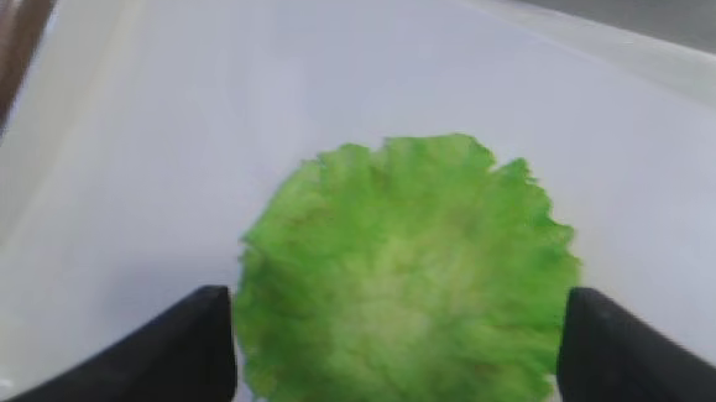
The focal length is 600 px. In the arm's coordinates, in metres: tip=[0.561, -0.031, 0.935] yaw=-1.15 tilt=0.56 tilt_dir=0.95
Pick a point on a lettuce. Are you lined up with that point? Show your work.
Lettuce: pixel (411, 269)
Spot straight below the gripper: (466, 308)
Offset right in the image ≈ -0.018 m
Offset up in the image ≈ 0.012 m
Image right, in the arm's axes = (cos(yaw), sin(yaw)) = (cos(-1.15), sin(-1.15)) = (0.408, -0.913)
Image up, in the arm's axes = (-sin(yaw), cos(yaw)) = (0.913, 0.408)
Move = offset right × image right + offset up × image up = -0.018 × (0.408, -0.913) + 0.012 × (0.913, 0.408) = (0.004, 0.021) m
Target = tip + move = (0.561, -0.031) + (0.004, 0.021) = (0.565, -0.010) m
Length of the move = √(0.004² + 0.021²) = 0.021 m
Lined up (within 0.02 m)? 0.021 ≥ 0.02, so no
